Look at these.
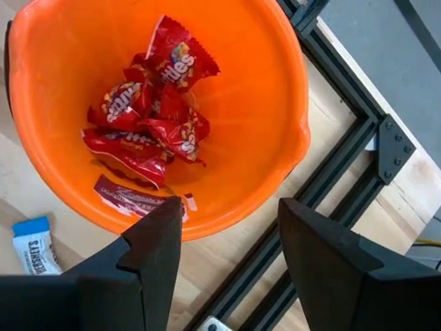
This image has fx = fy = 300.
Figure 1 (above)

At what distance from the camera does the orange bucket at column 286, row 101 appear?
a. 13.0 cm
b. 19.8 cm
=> b. 19.8 cm
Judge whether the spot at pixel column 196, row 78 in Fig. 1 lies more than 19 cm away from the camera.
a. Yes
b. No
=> a. Yes
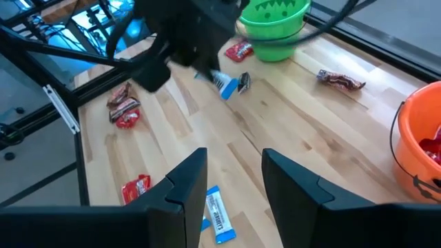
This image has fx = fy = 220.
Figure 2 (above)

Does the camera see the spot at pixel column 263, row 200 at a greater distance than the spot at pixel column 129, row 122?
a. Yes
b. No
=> b. No
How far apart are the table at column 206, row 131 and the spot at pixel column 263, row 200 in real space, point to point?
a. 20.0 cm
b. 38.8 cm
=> a. 20.0 cm
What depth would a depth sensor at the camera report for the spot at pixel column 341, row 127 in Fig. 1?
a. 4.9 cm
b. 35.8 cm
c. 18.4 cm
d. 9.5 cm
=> b. 35.8 cm
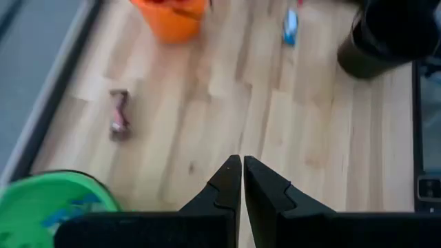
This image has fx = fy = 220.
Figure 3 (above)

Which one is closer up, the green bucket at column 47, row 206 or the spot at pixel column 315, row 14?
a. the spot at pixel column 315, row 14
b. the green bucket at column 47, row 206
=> b. the green bucket at column 47, row 206
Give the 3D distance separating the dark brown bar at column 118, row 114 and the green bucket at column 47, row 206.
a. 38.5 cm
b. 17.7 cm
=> b. 17.7 cm
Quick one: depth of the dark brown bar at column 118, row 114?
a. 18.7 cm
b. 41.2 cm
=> b. 41.2 cm
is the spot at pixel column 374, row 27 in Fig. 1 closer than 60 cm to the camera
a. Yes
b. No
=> b. No
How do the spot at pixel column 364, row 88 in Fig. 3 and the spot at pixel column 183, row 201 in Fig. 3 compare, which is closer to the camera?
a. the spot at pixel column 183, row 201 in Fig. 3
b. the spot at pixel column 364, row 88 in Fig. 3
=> a. the spot at pixel column 183, row 201 in Fig. 3
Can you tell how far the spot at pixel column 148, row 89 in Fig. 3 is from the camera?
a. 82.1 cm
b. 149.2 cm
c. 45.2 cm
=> c. 45.2 cm
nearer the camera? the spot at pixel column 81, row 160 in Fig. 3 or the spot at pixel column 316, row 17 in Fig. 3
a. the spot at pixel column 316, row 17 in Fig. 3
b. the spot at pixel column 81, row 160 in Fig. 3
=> b. the spot at pixel column 81, row 160 in Fig. 3
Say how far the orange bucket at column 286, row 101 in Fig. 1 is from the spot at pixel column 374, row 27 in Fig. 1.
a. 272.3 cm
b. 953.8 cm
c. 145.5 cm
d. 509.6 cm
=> c. 145.5 cm
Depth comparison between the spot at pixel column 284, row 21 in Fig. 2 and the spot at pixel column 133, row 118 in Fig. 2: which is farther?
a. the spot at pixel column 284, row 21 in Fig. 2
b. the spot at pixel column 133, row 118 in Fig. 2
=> b. the spot at pixel column 133, row 118 in Fig. 2
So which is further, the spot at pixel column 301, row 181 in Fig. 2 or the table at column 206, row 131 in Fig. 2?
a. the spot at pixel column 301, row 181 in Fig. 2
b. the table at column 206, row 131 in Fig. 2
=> b. the table at column 206, row 131 in Fig. 2
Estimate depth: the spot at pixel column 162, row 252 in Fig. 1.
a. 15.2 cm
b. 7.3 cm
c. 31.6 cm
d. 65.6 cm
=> b. 7.3 cm
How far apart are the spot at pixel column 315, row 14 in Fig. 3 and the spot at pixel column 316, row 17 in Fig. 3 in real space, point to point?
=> 0.8 cm
